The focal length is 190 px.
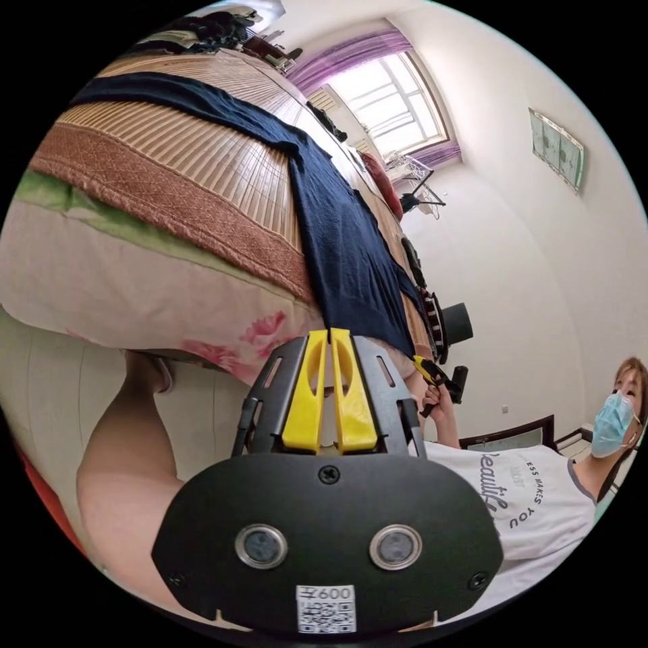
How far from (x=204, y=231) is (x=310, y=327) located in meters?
0.19

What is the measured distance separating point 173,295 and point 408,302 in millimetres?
998

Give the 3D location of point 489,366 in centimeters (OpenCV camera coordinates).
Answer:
(288.4, 67.4, 257.4)

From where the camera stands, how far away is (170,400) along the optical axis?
1.791 feet

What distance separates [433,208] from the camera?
3.08 metres

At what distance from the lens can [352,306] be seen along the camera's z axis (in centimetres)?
38.6

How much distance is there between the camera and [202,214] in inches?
5.80

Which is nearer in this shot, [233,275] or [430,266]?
[233,275]

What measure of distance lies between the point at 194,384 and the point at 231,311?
65.4 cm

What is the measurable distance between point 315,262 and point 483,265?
13.414 feet

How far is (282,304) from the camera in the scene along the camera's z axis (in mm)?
241

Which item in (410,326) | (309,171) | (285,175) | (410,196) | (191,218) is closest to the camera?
(191,218)

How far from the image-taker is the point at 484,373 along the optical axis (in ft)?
8.56

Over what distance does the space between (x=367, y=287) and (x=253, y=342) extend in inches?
12.70

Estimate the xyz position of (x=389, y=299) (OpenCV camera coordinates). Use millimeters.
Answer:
(228, -105, 652)

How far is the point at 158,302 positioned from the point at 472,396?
3.94m

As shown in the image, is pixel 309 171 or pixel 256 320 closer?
pixel 256 320

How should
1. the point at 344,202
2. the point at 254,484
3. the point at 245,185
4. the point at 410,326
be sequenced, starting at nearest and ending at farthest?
1. the point at 254,484
2. the point at 245,185
3. the point at 344,202
4. the point at 410,326

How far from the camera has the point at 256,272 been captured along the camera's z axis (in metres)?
0.20

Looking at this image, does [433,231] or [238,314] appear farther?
[433,231]

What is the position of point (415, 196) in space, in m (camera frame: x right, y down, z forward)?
(1.833, -2.694, 3.065)

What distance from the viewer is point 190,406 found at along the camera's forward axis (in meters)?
0.60

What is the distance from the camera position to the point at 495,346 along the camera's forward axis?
2.54 meters
